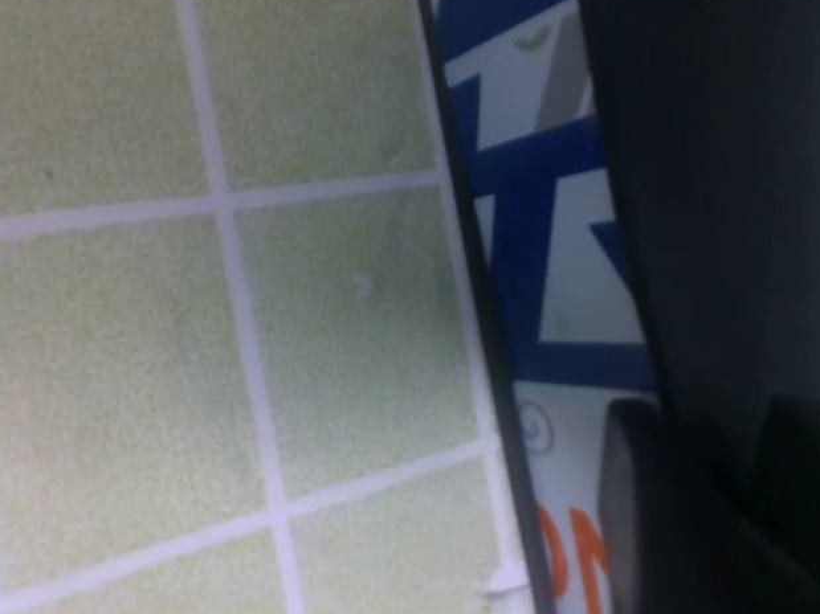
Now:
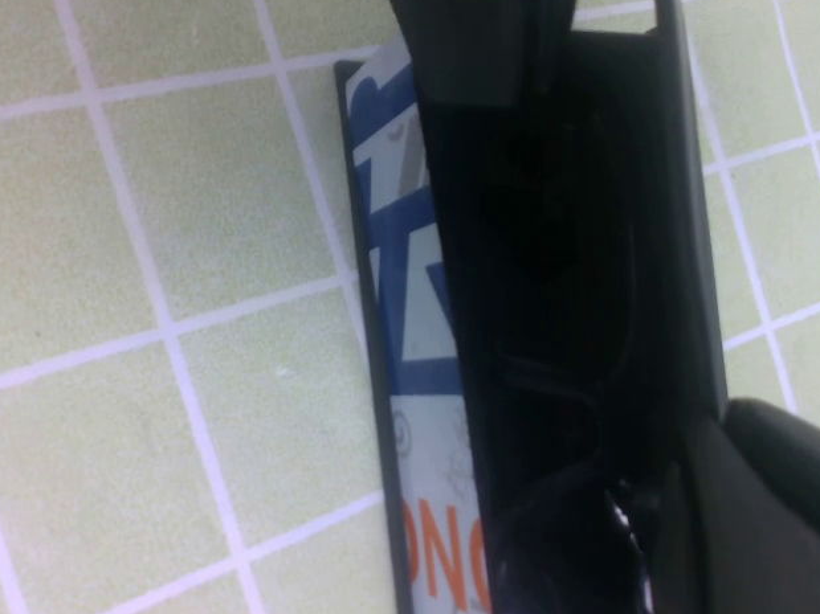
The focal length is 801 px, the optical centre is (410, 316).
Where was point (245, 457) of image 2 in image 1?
[300, 383]
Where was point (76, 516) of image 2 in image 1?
[73, 431]
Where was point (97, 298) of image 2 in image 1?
[134, 140]
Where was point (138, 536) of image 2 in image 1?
[152, 468]
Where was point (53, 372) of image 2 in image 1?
[64, 230]
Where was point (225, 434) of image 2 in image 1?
[279, 350]
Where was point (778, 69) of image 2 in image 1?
out of view
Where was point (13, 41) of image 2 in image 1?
out of view
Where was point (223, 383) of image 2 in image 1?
[283, 282]
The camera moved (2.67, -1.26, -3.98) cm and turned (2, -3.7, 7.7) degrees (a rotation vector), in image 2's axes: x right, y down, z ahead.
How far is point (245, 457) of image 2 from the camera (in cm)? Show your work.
Same point in image 1: (300, 383)
Lens distortion: small
Without the rotation = (300, 383) rotated by (-2, 3.7, -7.7) degrees = (364, 421)
Shift in x = 364 − 245 = 119 px
Pixels from centre = 364 − 410 = -46 px
Depth = (focal length × move right − pixels from centre × move ahead) ÷ shift = (801 × 2.67 − (-46) × (-3.98)) ÷ 119 = (2138.67 − 183.08) ÷ 119 = 1955.59 ÷ 119 = 16.4 cm
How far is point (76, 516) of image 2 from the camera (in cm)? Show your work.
Same point in image 1: (73, 431)
Lens distortion: small
Without the rotation = (73, 431) rotated by (-2, 3.7, -7.7) degrees = (150, 497)
Shift in x = 150 − 76 = 74 px
Pixels from centre = 150 − 410 = -260 px
Depth = (focal length × move right − pixels from centre × move ahead) ÷ shift = (801 × 2.67 − (-260) × (-3.98)) ÷ 74 = (2138.67 − 1034.8) ÷ 74 = 1103.87 ÷ 74 = 14.9 cm
